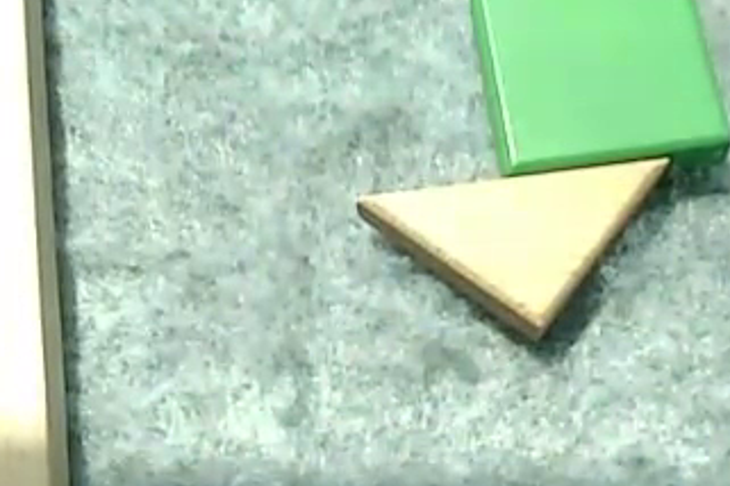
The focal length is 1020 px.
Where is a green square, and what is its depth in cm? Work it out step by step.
Location: (596, 55)
Edge pixels: (485, 86), (711, 59)
Size in the image = √((711 - 485)² + (86 - 59)²) = 228 px
True size ≈ 3.6 cm
Depth = focal length × true size / size in the image = 1020 × 3.6 / 228 = 16.1 cm
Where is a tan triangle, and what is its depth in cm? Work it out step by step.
Location: (515, 241)
Edge pixels: (512, 179), (532, 339)
Size in the image = √((532 - 512)² + (339 - 179)²) = 161 px
True size ≈ 2.5 cm
Depth = focal length × true size / size in the image = 1020 × 2.5 / 161 = 15.8 cm
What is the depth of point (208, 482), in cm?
15.5
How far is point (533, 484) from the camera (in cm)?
15.3
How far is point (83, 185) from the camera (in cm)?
17.0
